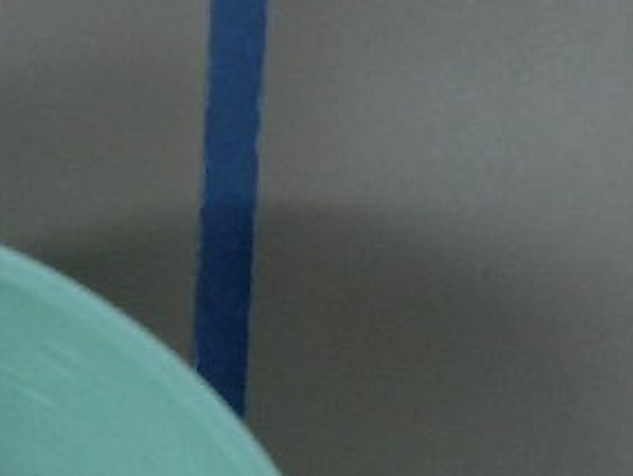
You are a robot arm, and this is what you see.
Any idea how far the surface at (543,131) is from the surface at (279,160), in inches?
About 1.9 in.
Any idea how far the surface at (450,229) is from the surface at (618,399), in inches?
About 1.8 in.
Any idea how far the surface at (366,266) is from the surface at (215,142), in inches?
About 1.4 in.
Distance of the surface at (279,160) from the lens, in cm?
About 18.4 cm.
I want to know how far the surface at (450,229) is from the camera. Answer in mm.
About 188 mm.
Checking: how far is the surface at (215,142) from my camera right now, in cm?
About 18.4 cm.
